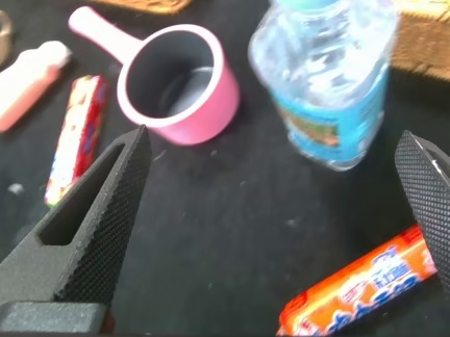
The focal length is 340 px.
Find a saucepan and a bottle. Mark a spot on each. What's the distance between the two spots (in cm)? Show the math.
Saucepan: pixel (179, 97), depth ~ 31.6 cm
Bottle: pixel (15, 89), depth ~ 35.4 cm
Offset in the image plane ~ 18.3 cm
Depth offset = 35.4 - 31.6 = 3.8 cm
Total distance = sqrt(offset in the image plane**2 + depth offset**2) = sqrt(18.3**2 + 3.8**2) = 18.7 cm
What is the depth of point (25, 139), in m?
0.360
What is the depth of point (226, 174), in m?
0.279
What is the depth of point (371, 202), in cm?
23.8
